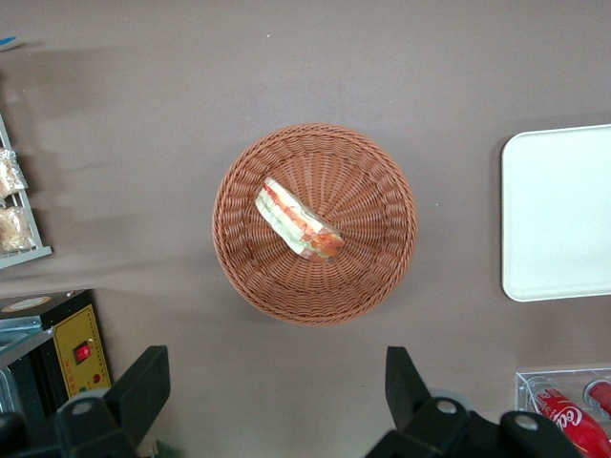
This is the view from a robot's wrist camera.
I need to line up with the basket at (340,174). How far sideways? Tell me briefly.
Should be 6.3 cm to the right.

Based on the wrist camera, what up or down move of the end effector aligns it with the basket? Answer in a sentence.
It's 7.5 cm up.

